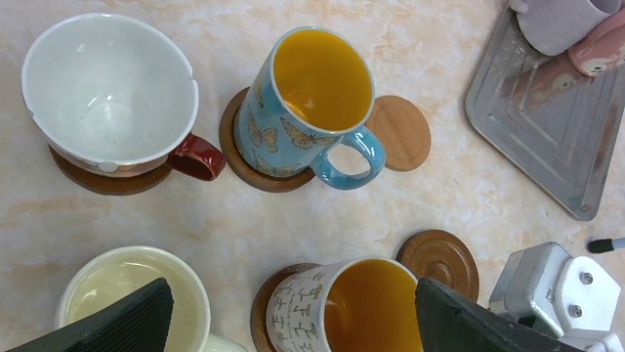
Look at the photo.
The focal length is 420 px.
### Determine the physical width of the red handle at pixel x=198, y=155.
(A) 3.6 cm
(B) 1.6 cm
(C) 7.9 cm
A

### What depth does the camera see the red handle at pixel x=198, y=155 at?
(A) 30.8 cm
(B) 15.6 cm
A

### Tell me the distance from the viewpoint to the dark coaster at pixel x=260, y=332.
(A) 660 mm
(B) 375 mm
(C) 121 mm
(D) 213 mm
B

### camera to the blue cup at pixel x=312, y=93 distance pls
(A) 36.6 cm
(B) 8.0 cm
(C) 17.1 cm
A

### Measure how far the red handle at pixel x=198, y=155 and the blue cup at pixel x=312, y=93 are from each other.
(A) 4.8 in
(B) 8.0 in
A

